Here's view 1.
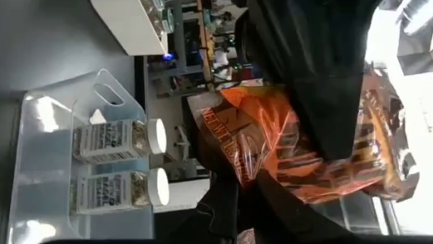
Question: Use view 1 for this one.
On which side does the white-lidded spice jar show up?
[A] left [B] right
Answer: [A] left

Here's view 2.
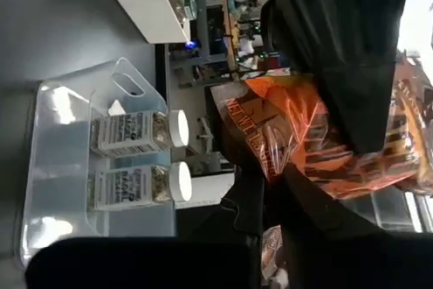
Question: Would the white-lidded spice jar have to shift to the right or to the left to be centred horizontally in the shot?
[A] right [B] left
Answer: [A] right

